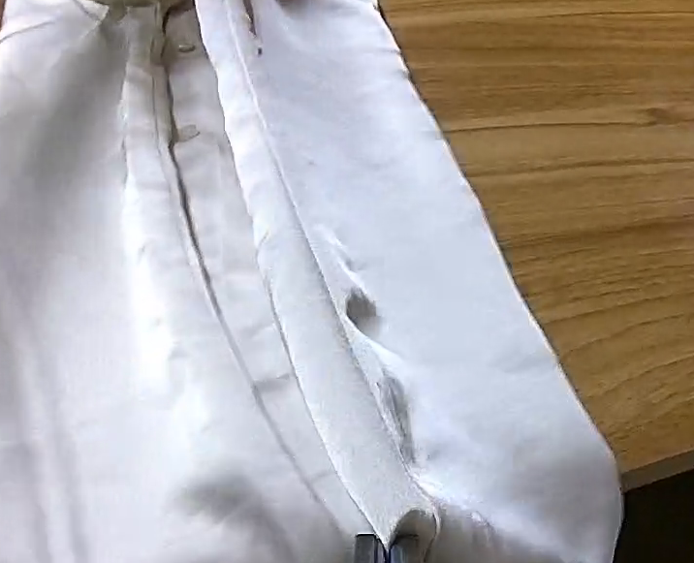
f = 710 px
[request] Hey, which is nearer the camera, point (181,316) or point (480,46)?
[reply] point (181,316)
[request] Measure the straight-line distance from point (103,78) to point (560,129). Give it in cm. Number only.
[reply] 26.3
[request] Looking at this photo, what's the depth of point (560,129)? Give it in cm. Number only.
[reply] 37.8
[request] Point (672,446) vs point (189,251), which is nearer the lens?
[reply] point (672,446)
